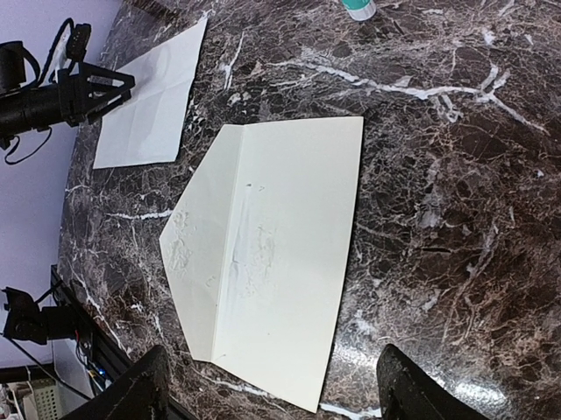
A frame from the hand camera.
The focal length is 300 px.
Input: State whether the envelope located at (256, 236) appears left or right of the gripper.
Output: Should be left.
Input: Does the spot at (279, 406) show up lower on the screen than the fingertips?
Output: Yes.
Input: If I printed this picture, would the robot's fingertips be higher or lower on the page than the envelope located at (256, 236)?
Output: The robot's fingertips are lower in the picture.
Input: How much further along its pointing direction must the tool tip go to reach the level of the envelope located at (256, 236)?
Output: About 6 inches.
